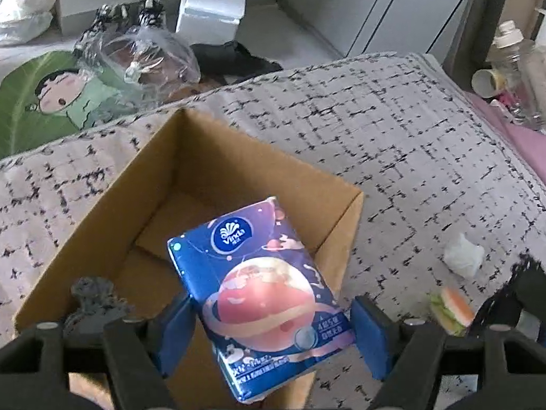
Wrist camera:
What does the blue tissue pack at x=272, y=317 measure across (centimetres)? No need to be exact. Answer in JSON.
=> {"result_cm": 4}
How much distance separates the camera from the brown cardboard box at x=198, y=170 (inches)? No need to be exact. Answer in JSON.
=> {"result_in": 12}
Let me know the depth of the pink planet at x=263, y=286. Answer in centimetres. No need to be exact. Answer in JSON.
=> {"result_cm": 13}
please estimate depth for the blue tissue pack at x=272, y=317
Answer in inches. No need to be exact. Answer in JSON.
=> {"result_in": 5}
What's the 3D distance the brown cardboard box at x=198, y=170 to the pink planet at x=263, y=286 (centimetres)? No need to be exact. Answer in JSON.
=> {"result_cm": 19}
